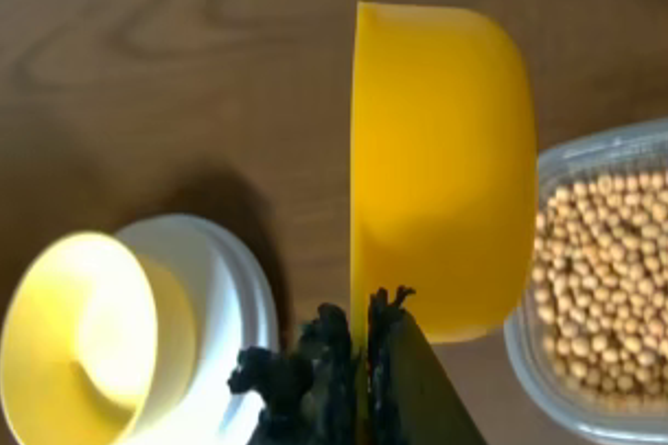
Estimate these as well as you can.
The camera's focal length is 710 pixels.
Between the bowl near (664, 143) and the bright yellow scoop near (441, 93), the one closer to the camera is the bright yellow scoop.
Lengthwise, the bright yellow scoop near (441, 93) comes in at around 57 mm.
